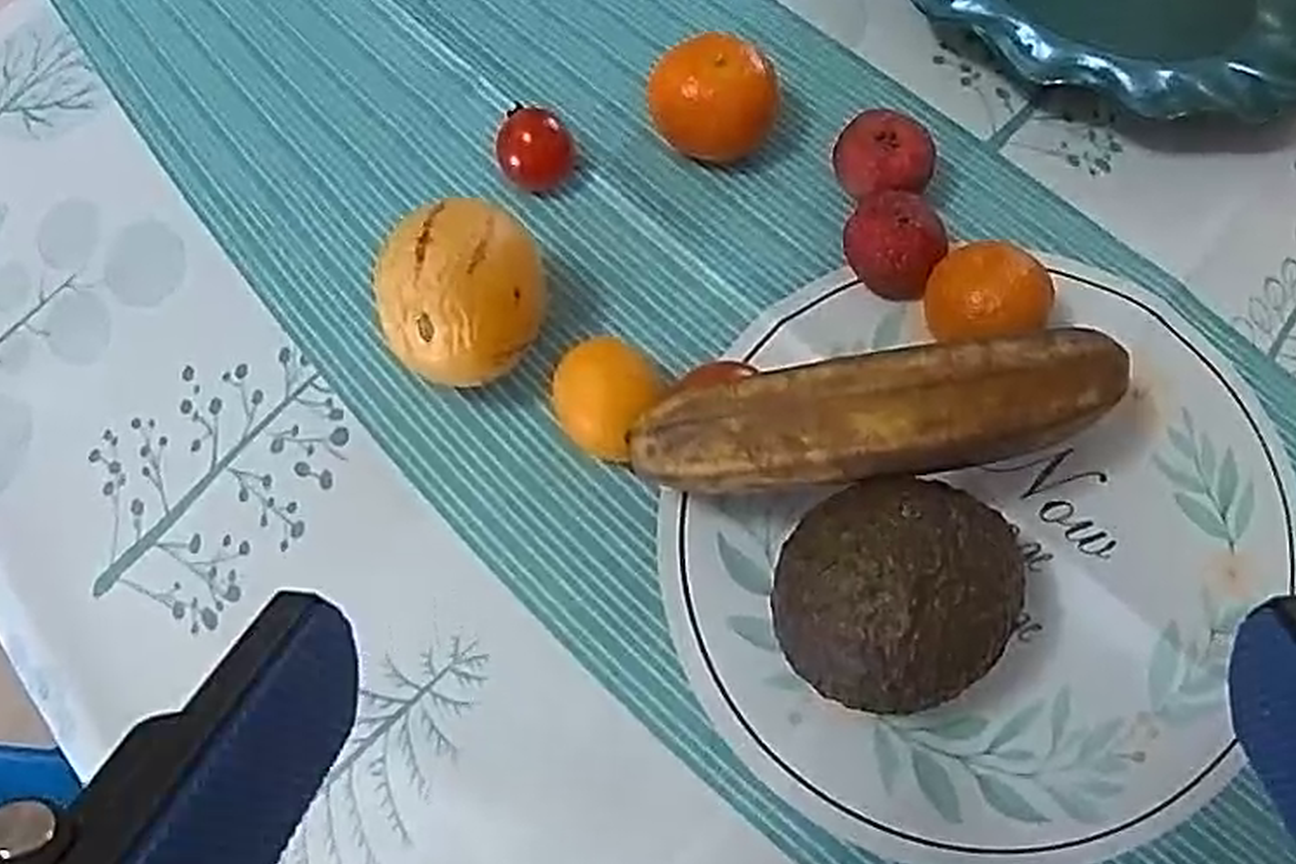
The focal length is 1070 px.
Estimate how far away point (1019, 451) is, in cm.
27.9
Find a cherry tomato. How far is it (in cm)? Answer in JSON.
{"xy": [533, 146], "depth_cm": 35.2}
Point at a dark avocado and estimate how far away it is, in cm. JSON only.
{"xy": [897, 597], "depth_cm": 23.9}
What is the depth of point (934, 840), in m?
0.262
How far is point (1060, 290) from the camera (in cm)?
35.6
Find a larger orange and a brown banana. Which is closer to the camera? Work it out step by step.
Larger orange: at (712, 98), depth: about 35.2 cm
Brown banana: at (885, 410), depth: about 26.4 cm
Compare the depths: 26.4 < 35.2
Answer: brown banana
